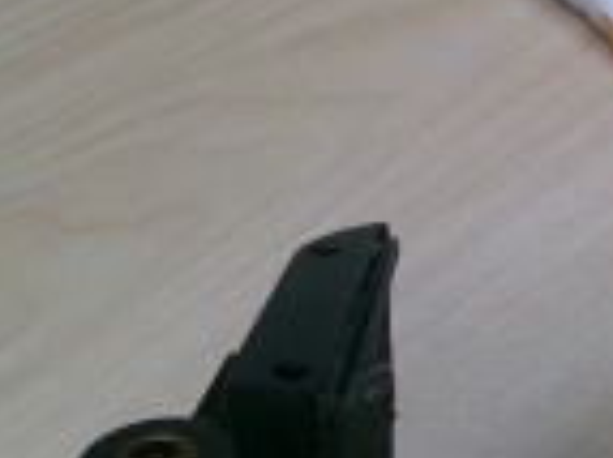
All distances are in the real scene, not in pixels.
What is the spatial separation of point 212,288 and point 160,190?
0.078 feet

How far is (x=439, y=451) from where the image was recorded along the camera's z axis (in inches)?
5.29

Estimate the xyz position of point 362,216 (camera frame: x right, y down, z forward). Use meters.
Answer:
(0.010, -0.002, 0.160)

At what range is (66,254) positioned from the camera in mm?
169

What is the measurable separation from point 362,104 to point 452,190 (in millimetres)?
26

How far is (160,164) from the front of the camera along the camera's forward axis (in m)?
0.176

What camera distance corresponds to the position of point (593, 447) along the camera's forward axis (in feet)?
0.423

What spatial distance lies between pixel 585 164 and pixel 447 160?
0.024m

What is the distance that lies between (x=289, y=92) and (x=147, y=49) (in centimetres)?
3.2

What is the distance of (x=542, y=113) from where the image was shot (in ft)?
0.539

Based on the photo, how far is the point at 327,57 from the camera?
0.182 meters

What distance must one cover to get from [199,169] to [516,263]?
6.0cm

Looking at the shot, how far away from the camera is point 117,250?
167 millimetres

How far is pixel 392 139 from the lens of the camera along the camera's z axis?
168 mm

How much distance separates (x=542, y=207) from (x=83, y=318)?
3.06 inches

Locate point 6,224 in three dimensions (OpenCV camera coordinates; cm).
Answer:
(-5.1, -0.1, 17.6)

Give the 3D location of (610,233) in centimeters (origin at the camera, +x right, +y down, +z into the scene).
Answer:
(5.0, 0.1, 14.8)

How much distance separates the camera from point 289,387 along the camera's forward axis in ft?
0.235

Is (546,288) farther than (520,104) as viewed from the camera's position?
No
